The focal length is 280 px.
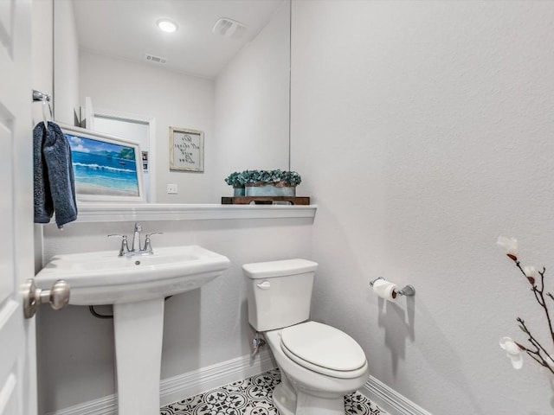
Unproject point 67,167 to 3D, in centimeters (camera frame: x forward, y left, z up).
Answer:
(94, 69, 13)

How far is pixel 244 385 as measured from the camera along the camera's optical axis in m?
1.65

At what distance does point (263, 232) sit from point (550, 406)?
137 cm

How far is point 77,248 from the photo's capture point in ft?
4.08

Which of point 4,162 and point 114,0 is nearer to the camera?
point 4,162

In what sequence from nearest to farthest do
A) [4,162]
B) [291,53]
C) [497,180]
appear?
[4,162]
[497,180]
[291,53]

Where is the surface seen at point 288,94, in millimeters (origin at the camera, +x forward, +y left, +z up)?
(2115, -87, 841)

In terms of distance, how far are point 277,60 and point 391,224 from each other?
5.01ft

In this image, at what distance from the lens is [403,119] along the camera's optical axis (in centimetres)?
135

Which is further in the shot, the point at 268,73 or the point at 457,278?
the point at 268,73

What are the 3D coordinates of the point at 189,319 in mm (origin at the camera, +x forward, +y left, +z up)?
(1531, 474, -604)

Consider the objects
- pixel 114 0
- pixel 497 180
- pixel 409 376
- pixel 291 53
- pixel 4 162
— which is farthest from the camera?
pixel 291 53

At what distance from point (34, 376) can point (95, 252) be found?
0.71 m

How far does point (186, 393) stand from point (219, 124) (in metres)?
1.63

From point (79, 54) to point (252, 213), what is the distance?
4.14ft

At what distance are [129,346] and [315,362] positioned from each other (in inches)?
29.6

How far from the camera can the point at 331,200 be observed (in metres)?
1.76

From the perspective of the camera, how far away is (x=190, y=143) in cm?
183

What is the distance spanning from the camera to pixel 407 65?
1.33m

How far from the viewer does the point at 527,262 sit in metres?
0.97

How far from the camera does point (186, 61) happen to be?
1810 mm

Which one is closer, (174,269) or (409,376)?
(174,269)

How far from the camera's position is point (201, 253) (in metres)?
1.36
